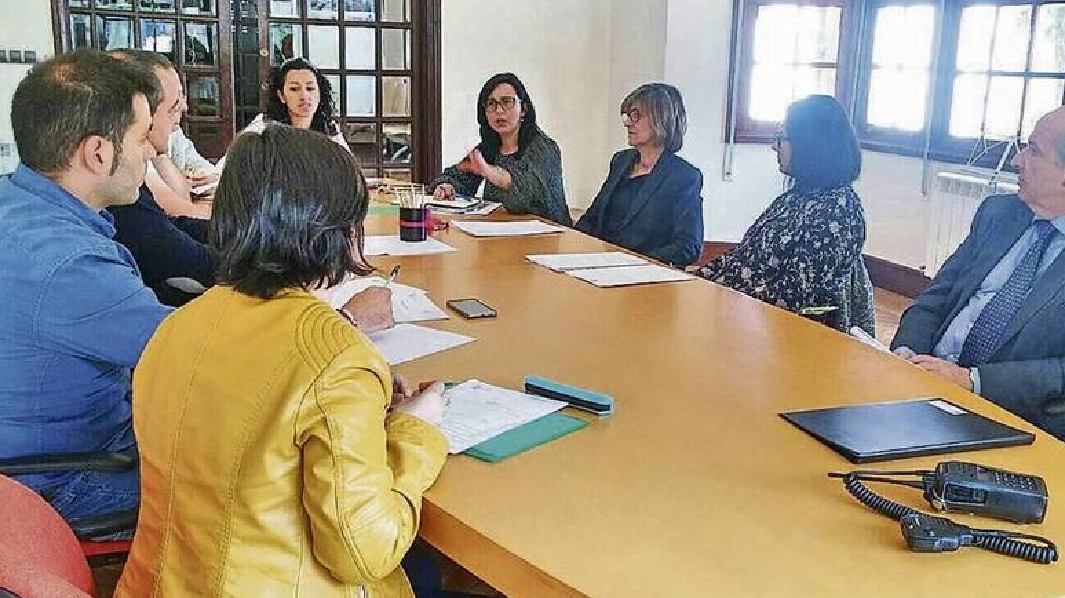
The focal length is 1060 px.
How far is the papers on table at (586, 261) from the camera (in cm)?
300.0
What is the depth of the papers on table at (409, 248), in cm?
317.0
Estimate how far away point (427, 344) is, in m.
2.096
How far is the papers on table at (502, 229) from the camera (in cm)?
357.4
